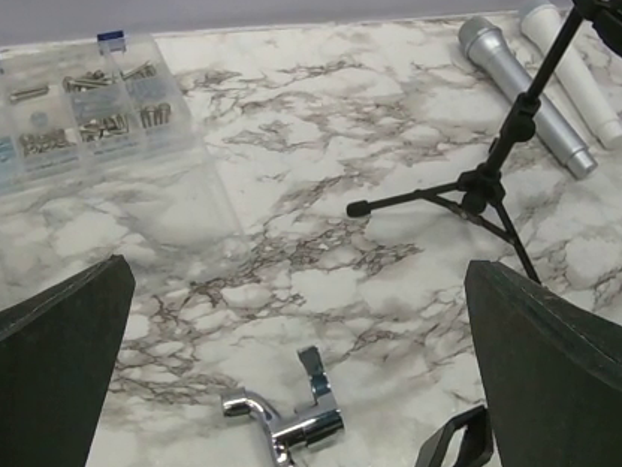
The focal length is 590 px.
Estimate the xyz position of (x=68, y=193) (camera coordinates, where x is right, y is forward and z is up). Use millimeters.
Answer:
(-215, 521, 35)

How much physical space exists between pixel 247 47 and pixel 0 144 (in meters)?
0.279

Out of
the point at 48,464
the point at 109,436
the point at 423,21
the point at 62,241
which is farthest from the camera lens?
the point at 423,21

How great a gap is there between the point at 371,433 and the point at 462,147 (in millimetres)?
321

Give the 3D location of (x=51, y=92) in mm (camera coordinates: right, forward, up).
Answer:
(-255, 574, 139)

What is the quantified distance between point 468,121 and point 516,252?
18.8cm

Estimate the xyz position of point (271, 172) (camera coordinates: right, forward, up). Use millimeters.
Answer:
(-38, 565, 59)

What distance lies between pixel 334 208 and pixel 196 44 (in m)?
0.264

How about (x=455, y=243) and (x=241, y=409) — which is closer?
(x=241, y=409)

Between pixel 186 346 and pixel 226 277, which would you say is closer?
pixel 186 346

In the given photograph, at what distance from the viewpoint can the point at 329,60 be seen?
66.8 cm

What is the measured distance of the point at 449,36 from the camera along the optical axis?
0.726 meters

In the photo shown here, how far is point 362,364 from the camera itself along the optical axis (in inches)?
18.45

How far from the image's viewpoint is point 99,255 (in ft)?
1.613

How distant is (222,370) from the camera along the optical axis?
1.480 feet

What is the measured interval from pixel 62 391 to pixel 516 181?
0.559 meters

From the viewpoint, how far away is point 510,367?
116 mm

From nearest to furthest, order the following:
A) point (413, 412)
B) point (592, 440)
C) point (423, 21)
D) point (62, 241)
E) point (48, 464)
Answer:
point (592, 440)
point (48, 464)
point (413, 412)
point (62, 241)
point (423, 21)

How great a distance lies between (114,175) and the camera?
0.537 metres

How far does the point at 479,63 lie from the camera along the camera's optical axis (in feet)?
2.234

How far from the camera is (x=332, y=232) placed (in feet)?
1.757

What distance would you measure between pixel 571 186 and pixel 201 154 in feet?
1.262

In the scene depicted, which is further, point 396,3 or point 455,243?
point 396,3
